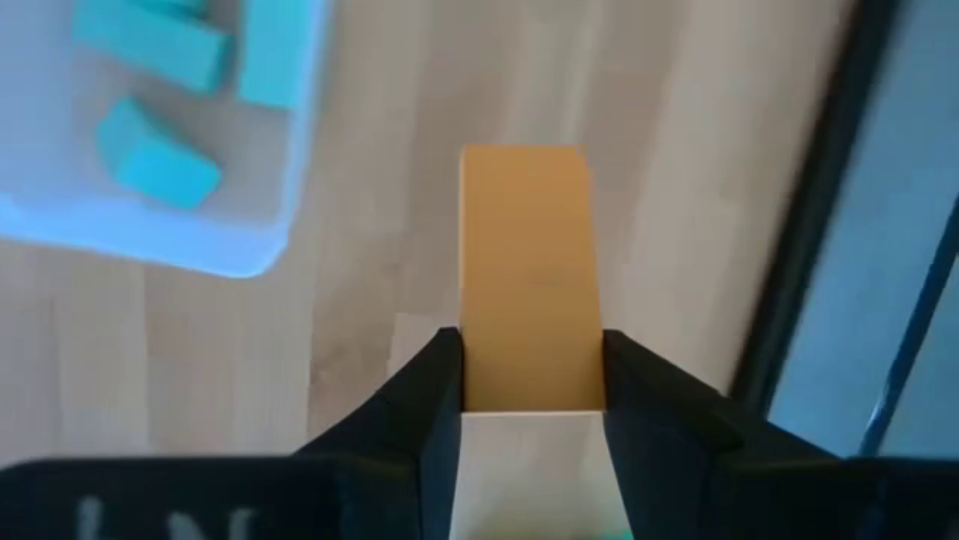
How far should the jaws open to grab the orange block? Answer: ~2.9 cm
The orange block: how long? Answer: ~5.9 cm
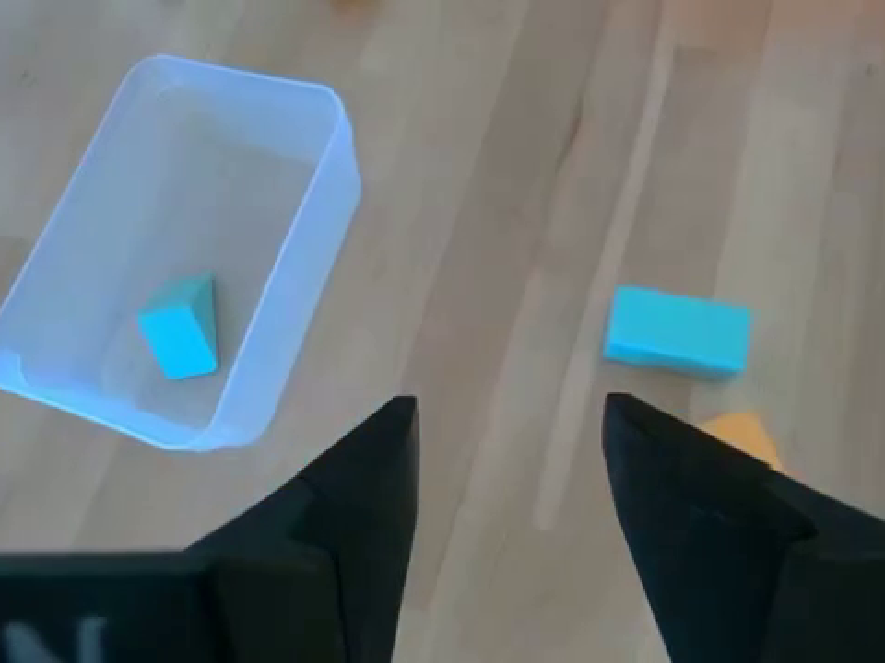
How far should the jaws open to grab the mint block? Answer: ~3.4 cm
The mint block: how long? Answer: ~6.4 cm
